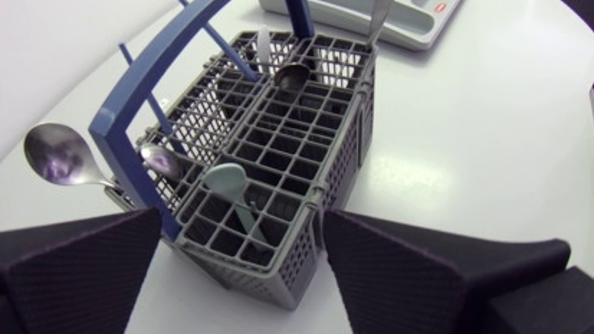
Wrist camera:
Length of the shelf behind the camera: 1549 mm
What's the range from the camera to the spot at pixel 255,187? 20.6 cm
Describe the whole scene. A grey plastic cutlery basket with a blue handle stands on a white surface, holding several utensils, including metal spoons and a pale green one. Two dark gripper fingers reach in from the bottom of the view. Part of a white and grey tray is visible at the top.
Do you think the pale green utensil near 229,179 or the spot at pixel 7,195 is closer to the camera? the pale green utensil near 229,179
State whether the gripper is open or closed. The gripper is open.
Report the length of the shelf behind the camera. The shelf behind the camera is 1549 mm long.
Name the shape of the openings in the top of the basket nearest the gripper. Roughly square
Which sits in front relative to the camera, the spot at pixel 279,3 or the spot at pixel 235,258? the spot at pixel 235,258
